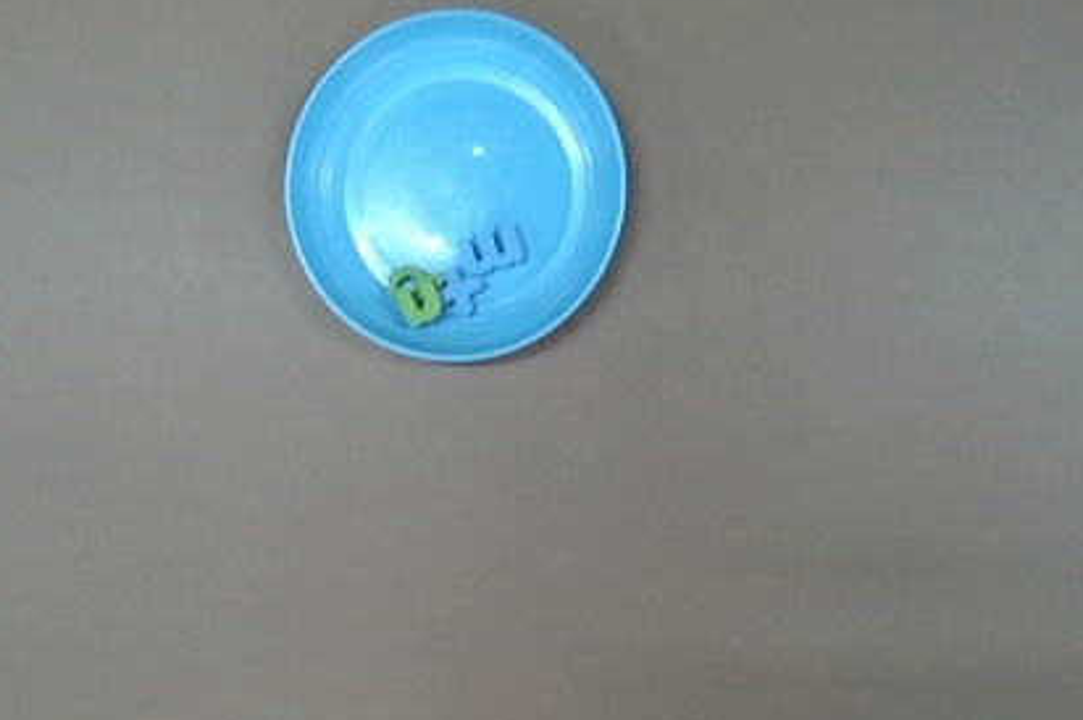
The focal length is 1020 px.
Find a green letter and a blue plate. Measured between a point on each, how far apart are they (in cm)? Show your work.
Green letter: at (416, 290), depth ≈ 61.0 cm
Blue plate: at (421, 137), depth ≈ 60.8 cm
Offset in the image plane ≈ 9.1 cm
Depth offset = 61.0 − 60.8 = 0.2 cm
Straight-line distance = √(offset in the image plane² + depth offset²) = √(9.1² + 0.2²) = 9.1 cm
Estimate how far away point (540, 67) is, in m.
0.587
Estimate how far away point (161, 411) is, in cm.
64.5
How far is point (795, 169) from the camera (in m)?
0.600
